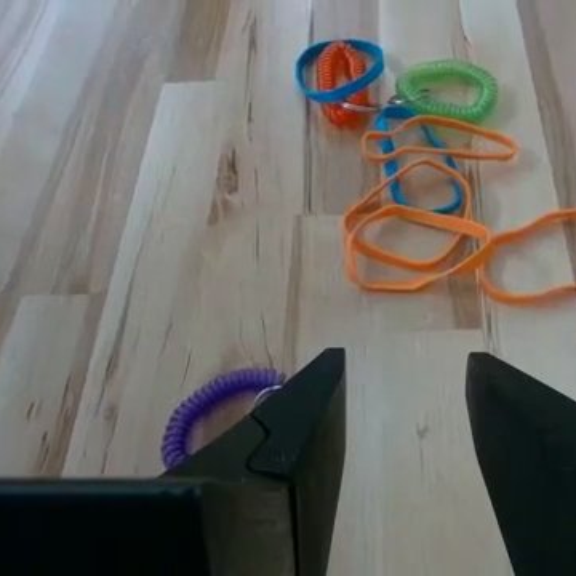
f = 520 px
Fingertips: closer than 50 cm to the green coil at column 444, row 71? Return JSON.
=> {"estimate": true}
